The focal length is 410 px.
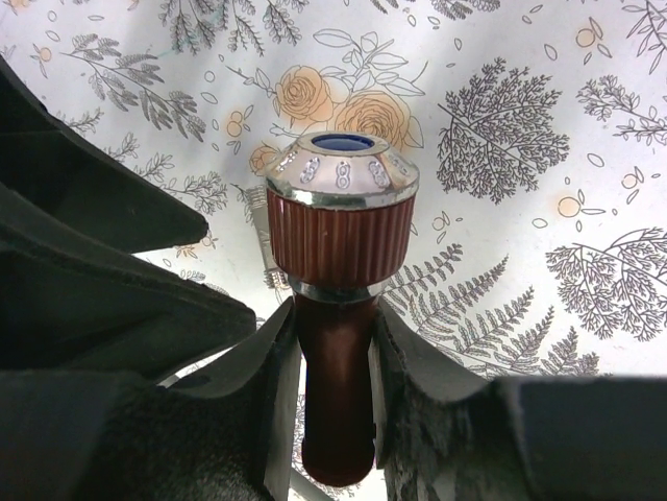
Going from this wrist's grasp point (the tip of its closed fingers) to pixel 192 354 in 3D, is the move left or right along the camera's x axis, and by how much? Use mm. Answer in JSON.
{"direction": "left", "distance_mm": 49}

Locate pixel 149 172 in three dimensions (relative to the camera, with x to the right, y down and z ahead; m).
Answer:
(-0.110, -0.048, 0.238)

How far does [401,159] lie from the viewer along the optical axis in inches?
3.74

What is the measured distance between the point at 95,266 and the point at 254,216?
12.4 cm

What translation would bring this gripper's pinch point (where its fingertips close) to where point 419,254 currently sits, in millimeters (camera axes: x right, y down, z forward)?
(41, -19, 52)

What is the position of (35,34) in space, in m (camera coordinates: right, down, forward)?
(-0.186, -0.136, 0.250)

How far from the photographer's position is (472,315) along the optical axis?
0.647 feet

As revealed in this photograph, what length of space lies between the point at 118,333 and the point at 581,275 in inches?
7.32

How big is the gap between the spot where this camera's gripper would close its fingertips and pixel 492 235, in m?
0.089

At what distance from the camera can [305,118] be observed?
0.209 metres

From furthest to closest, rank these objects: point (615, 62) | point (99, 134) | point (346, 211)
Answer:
point (99, 134) → point (615, 62) → point (346, 211)

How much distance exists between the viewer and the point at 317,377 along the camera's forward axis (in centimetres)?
11.2

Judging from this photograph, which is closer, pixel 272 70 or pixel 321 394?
pixel 321 394

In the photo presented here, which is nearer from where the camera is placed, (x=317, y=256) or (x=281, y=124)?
(x=317, y=256)

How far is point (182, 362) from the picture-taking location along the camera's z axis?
0.139 m

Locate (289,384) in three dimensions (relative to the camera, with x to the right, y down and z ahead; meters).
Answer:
(-0.012, 0.032, 0.101)

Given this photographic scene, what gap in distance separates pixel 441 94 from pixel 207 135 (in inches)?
4.95

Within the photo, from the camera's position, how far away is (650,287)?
0.576 ft

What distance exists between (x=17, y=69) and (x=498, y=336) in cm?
32.8

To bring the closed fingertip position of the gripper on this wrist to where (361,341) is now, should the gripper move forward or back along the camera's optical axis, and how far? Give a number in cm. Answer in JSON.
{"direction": "back", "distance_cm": 4.0}

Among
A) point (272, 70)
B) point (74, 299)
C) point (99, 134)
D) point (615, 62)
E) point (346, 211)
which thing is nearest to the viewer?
point (346, 211)

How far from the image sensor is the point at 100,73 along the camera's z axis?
24.0 cm

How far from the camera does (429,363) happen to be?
0.085m

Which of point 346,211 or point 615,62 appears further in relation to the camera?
point 615,62

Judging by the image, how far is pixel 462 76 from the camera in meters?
0.187

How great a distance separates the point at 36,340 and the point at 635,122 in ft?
0.754

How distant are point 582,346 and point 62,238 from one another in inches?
8.05
